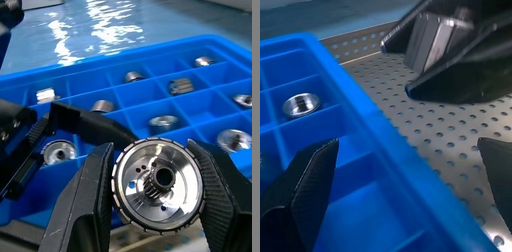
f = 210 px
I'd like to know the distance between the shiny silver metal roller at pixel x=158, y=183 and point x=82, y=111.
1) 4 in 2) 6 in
1) 4 in
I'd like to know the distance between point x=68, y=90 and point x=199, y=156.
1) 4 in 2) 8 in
2) 8 in
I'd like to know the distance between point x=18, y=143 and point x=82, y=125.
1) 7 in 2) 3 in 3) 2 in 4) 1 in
3) 2 in
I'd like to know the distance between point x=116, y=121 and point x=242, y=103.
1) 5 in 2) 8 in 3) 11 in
1) 5 in
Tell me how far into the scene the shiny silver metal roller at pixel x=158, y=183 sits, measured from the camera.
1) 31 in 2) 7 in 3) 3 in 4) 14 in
3) 3 in
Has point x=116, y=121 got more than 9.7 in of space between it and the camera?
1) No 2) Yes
1) No
